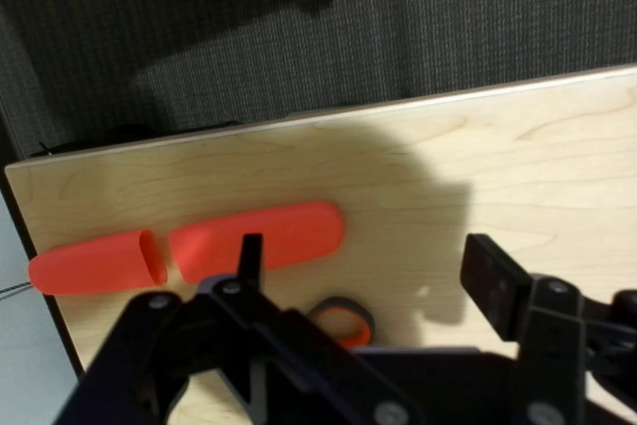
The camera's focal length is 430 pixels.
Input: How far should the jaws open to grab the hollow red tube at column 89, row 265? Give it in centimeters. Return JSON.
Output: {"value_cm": 4}
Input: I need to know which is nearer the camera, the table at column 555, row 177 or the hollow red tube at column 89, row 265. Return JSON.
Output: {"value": "table"}
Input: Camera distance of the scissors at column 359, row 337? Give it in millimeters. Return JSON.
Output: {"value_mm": 303}
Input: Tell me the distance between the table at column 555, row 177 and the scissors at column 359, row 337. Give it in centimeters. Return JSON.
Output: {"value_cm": 16}
